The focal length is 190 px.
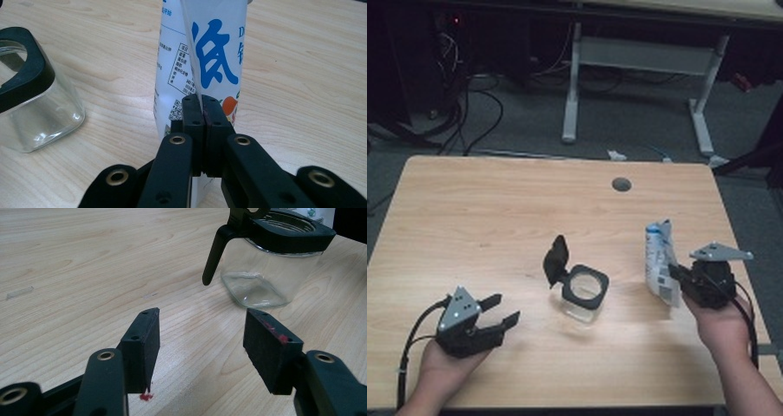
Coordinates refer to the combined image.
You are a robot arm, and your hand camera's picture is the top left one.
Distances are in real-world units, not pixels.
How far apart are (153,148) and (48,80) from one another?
0.11 meters

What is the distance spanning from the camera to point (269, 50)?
26.2 centimetres

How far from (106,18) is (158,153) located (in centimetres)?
30.3

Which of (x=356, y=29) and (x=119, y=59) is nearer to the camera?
(x=119, y=59)

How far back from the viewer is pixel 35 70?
135 mm

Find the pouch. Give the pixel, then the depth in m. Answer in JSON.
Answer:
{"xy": [208, 56], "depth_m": 0.105}

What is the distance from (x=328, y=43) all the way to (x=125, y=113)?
0.974 feet

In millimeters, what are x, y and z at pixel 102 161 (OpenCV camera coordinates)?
(-78, 55, 182)

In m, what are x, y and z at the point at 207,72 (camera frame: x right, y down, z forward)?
(0.014, -0.019, 0.111)

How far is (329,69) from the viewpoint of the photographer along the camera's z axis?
244 millimetres

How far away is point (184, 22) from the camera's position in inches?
3.84

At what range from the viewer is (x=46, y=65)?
14.1cm

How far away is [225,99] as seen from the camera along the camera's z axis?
13.1 cm

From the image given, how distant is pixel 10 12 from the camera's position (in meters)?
0.31

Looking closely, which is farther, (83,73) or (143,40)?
(143,40)

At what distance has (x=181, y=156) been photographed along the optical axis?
0.210 feet

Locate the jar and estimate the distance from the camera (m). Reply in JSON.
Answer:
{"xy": [35, 99], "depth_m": 0.142}

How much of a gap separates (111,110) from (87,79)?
5.9cm
